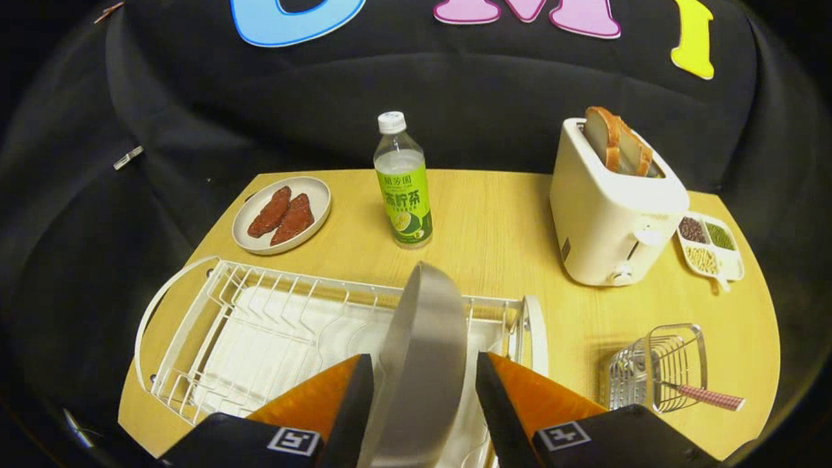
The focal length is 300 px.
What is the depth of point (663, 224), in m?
0.239
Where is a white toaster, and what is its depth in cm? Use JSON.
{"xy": [613, 211], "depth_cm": 25.3}
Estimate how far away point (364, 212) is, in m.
0.507
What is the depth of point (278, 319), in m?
0.348
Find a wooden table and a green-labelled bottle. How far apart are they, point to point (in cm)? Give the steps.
Wooden table: pixel (508, 220), depth ≈ 46.2 cm
Green-labelled bottle: pixel (402, 184), depth ≈ 33.7 cm
Offset across the image ≈ 16.4 cm
Depth offset = 46.2 - 33.7 = 12.5 cm
Total distance = sqrt(offset across the image^2 + depth offset^2) = sqrt(16.4^2 + 12.5^2) = 20.6 cm
